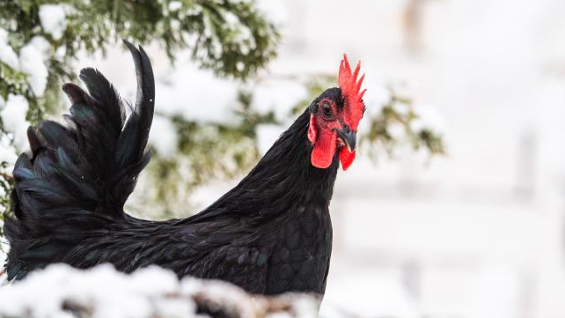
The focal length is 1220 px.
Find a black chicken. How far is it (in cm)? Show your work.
Location: (194, 245)
Edges: (14, 195), (331, 195)
Size in the image = 331 - 14 = 317 px
Real size: about 33.0 cm
Distance from the camera = focal length * real size / size in the image = 1220 * 33.0 / 317 = 127.0 cm
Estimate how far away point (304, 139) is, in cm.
129.4
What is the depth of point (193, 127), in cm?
172.7
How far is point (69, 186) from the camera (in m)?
1.269
